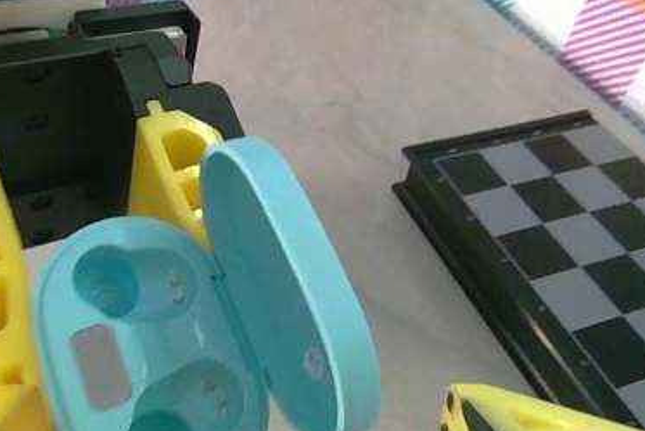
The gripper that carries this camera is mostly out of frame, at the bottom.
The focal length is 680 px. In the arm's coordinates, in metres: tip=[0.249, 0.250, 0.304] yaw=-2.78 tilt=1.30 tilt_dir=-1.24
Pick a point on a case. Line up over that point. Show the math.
Case: at (158, 353)
Going straight down, the gripper lands: below the image
Gap right in the image ≈ -0.014 m
Gap up in the image ≈ 0.027 m
Image right, in the arm's axes = (cos(yaw), sin(yaw)) = (cos(-2.78), sin(-2.78)) = (-0.935, -0.354)
Image up, in the arm's axes = (-sin(yaw), cos(yaw)) = (0.354, -0.935)
Move = gap right × image right + gap up × image up = -0.014 × (-0.935, -0.354) + 0.027 × (0.354, -0.935) = (0.023, -0.020) m
Target = tip + move = (0.249, 0.250) + (0.023, -0.020) = (0.272, 0.230) m
Length of the move = √(0.023² + (-0.020)²) = 0.030 m
Lined up before moving (within 0.02 m)? 0.030 ≥ 0.02, so no
